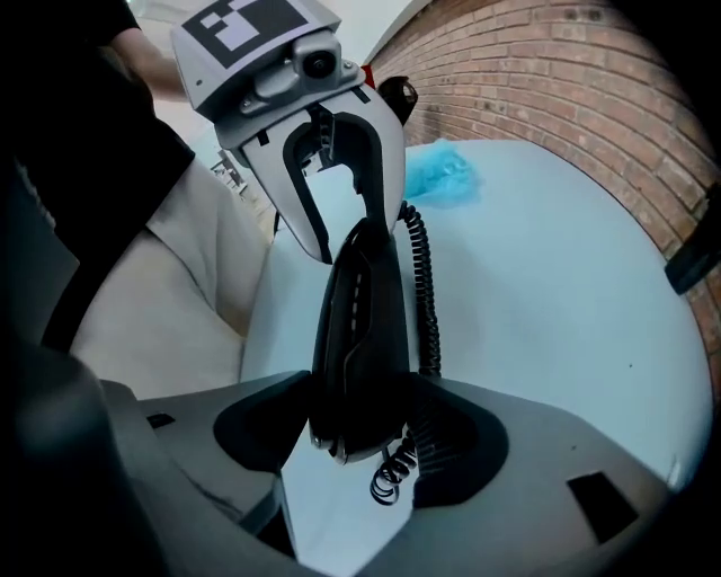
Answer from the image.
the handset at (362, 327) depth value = 9.8 cm.
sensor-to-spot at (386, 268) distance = 11.5 cm.
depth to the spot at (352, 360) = 8.9 cm.
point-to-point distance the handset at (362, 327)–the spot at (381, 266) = 4.3 cm.
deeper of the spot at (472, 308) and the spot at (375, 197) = The spot at (472, 308).
